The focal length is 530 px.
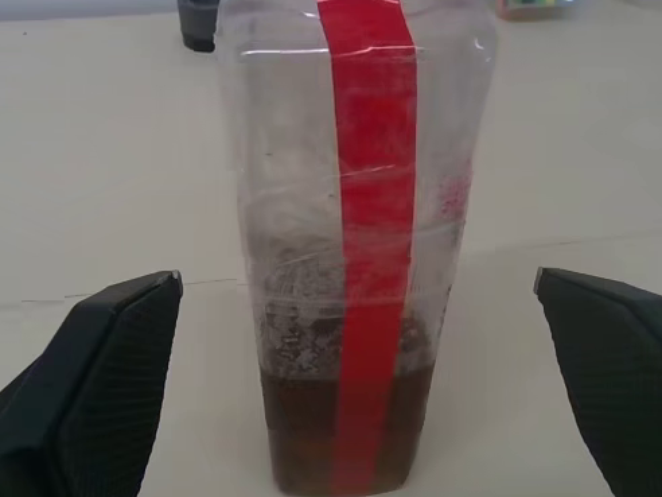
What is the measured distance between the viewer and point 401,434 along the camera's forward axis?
0.139 metres

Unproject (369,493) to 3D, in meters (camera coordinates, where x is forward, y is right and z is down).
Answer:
(0.156, 0.011, 0.072)

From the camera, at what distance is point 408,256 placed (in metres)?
0.101

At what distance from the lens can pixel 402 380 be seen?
0.411ft

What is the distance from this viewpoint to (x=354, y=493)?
0.155 m

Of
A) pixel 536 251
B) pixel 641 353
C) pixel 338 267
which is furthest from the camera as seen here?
pixel 536 251

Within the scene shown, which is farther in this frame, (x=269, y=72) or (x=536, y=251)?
(x=536, y=251)

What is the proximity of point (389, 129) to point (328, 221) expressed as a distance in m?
0.020

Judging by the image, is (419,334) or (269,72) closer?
(269,72)

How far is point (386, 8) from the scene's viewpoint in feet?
0.258

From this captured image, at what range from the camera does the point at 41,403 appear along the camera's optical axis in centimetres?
6.0

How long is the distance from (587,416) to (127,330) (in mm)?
72

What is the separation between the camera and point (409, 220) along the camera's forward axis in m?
0.096

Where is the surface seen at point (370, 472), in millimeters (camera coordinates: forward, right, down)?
(147, 11, 62)

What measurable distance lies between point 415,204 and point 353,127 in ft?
0.062

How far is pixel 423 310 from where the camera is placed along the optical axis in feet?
0.369

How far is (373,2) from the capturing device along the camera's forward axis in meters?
0.079

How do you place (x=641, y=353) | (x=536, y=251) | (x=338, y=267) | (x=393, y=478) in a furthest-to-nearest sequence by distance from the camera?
(x=536, y=251) → (x=393, y=478) → (x=338, y=267) → (x=641, y=353)

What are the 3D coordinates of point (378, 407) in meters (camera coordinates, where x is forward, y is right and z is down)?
(0.130, 0.012, 0.039)

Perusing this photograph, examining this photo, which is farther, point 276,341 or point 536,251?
point 536,251
